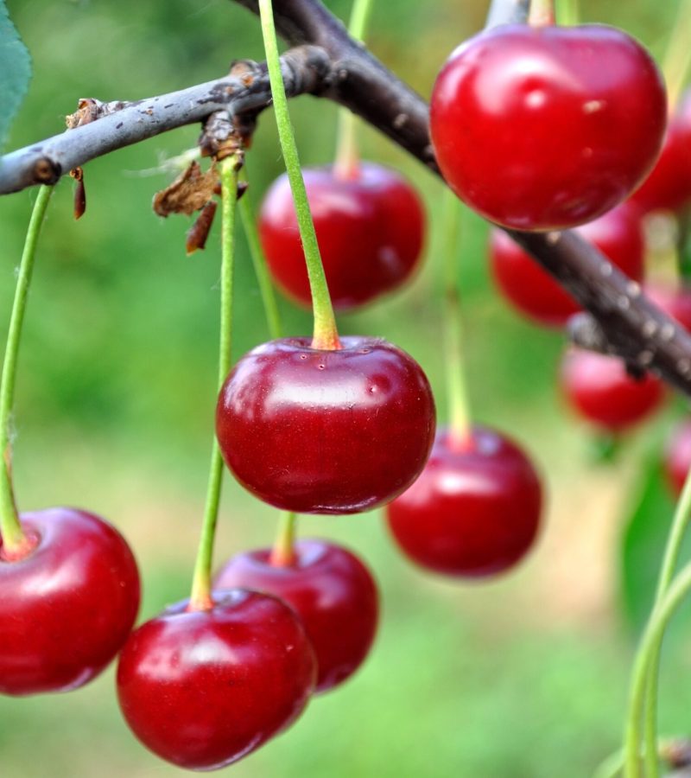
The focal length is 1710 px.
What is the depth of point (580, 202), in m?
0.157
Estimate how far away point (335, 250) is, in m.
0.223
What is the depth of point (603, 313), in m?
0.214
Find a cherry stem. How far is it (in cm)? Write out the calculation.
Position in the image: (225, 366)
Edges: (201, 608), (232, 155)
Span in pixels = sqrt((232 - 201)**2 + (608 - 155)**2) = 454 px
Physical span ~ 4.5 cm
Depth = focal length * physical span / span in pixels = 1710 * 4.5 / 454 = 16.9 cm
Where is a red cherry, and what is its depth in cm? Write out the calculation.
Position in the image: (548, 123)
Edges: (434, 142), (665, 102)
Span in pixels = sqrt((665 - 434)**2 + (142 - 102)**2) = 234 px
Physical span ~ 2.1 cm
Depth = focal length * physical span / span in pixels = 1710 * 2.1 / 234 = 15.3 cm
